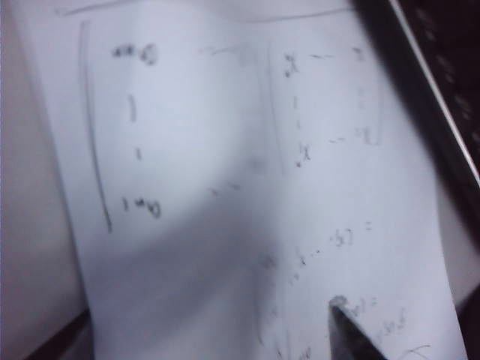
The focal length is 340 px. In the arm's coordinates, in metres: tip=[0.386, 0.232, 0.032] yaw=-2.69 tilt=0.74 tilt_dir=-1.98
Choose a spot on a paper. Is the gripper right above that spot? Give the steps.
Paper: at (247, 170)
Spot straight below the gripper: (203, 303)
Gap right in the image: about 0.013 m
Gap up in the image: about 0.039 m
Image right, in the arm's axes = (cos(yaw), sin(yaw)) = (cos(-2.69), sin(-2.69)) = (-0.900, -0.436)
Image up, in the arm's axes = (-sin(yaw), cos(yaw)) = (0.436, -0.900)
Move = gap right * image right + gap up * image up = 0.013 * (-0.900, -0.436) + 0.039 * (0.436, -0.900) = (0.005, -0.041) m
Target = tip + move = (0.386, 0.232) + (0.005, -0.041) = (0.391, 0.191) m
Length of the move = sqrt(0.005^2 + (-0.041)^2) = 0.041 m
Lined up (within 0.02 m)? 0.041 >= 0.02, so no
